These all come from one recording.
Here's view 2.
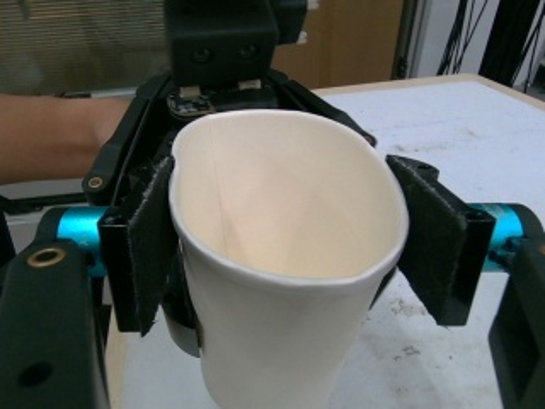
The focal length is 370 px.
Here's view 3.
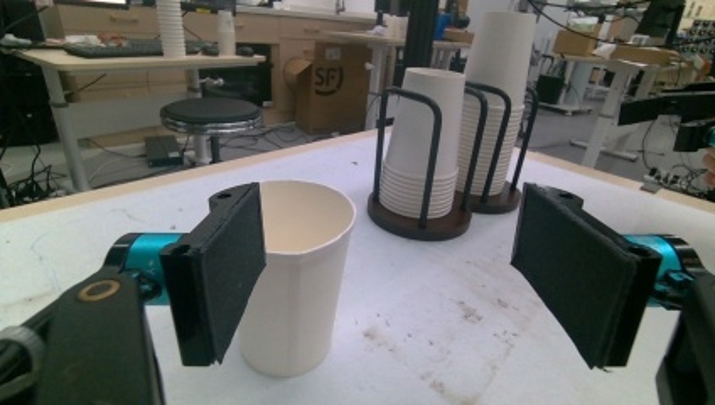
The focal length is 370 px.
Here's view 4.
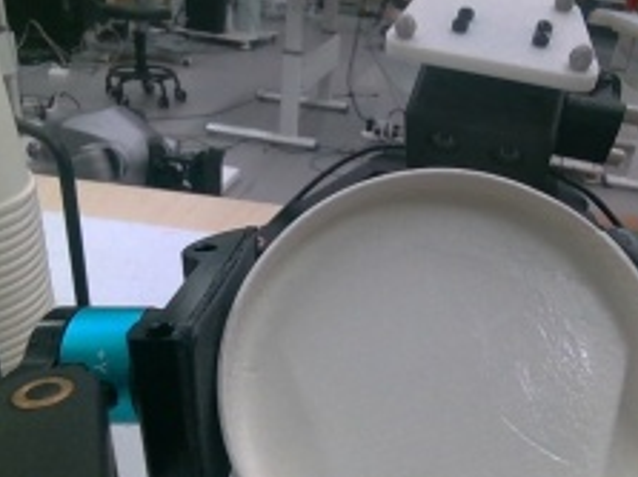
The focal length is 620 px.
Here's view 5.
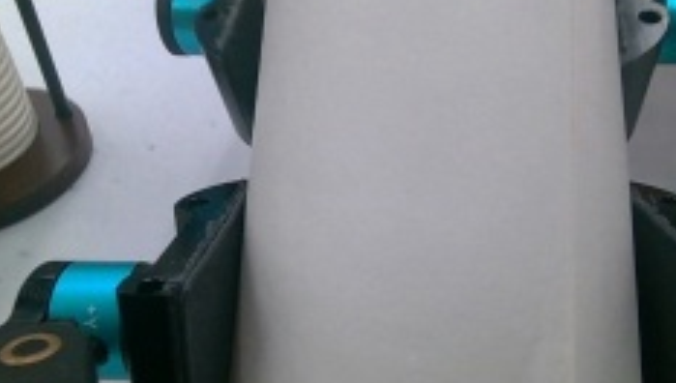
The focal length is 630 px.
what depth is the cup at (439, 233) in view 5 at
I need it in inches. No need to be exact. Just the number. 3
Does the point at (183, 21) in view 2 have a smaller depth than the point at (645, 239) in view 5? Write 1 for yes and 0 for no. 0
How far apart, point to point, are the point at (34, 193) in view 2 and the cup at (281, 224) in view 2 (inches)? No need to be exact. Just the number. 61
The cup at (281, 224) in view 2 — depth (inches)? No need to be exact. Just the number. 5
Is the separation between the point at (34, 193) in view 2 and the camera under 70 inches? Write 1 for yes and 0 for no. 1
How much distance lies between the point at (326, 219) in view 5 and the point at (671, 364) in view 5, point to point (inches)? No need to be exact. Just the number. 2
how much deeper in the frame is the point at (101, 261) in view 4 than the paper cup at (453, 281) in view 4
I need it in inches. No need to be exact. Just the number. 14
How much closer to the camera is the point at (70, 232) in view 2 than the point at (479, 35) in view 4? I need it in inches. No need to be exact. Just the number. 3
